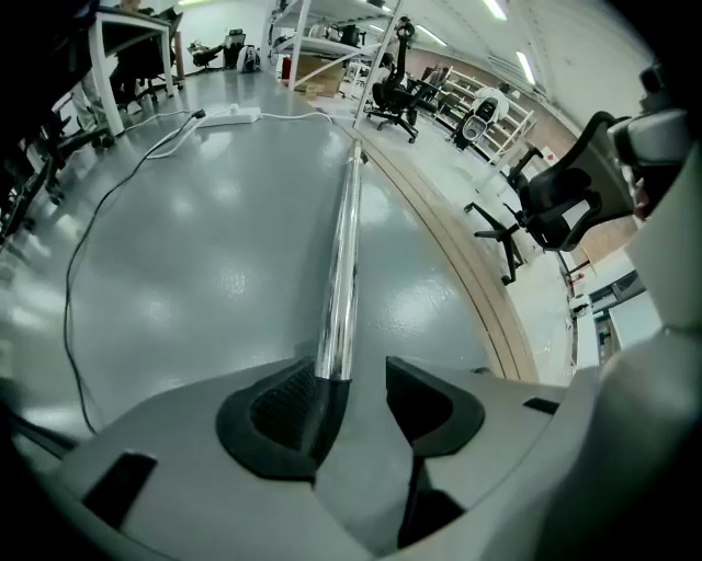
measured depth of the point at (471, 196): 131.8 cm
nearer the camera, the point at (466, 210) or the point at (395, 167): the point at (395, 167)
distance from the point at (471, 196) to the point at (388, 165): 126.2 cm
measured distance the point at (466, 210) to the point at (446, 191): 23.0 cm
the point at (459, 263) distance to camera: 48.3 cm
